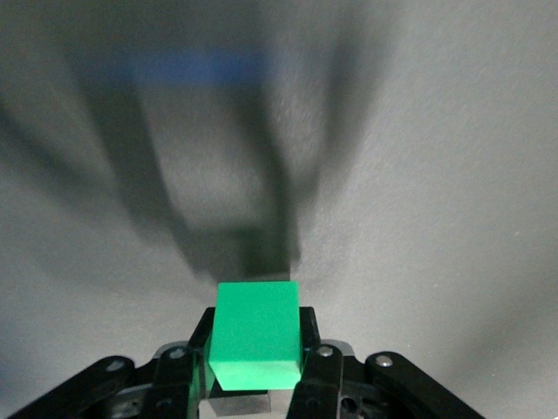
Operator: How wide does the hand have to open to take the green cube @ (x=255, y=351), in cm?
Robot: about 3.5 centimeters
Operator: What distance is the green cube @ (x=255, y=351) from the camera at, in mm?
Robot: about 129 millimeters
